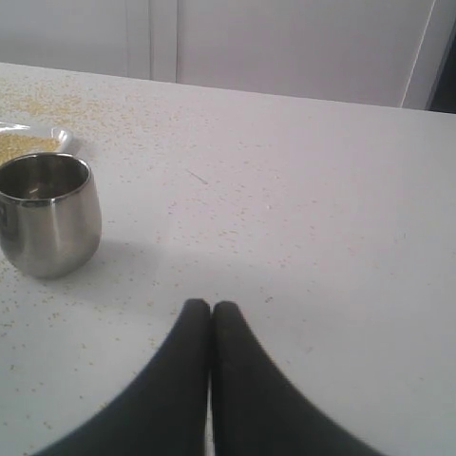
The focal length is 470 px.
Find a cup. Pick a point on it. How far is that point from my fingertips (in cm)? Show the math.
Where the fingertips would meet: at (209, 330), depth ≈ 12.0 cm
Cup: at (47, 211), depth ≈ 32.8 cm
Forward = object depth - fingertip depth = 32.8 - 12.0 = 20.8 cm
Right of the fingertips ≈ -11.4 cm
Down from the fingertips ≈ -2.8 cm
Total distance = √(forward² + right² + down²) = √(20.8² + (-11.4)² + (-2.8)²) = 23.9 cm
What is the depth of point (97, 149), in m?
0.540
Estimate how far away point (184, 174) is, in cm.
50.6
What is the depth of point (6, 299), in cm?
35.1
